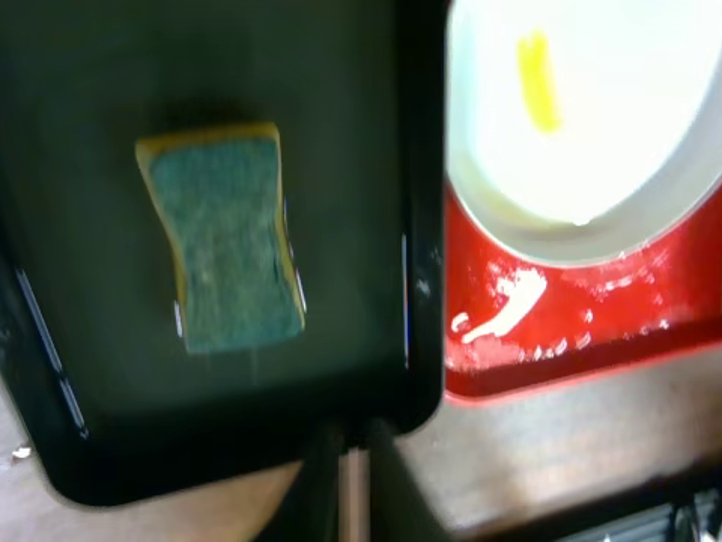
Question: Would the left arm have the shorter reach to the sponge, if arms stood at the photo's left and right edges?
Answer: Yes

Question: Someone sees this photo reflected in a mirror. Which half, left or right, should they look at to find the sponge?
Answer: Right

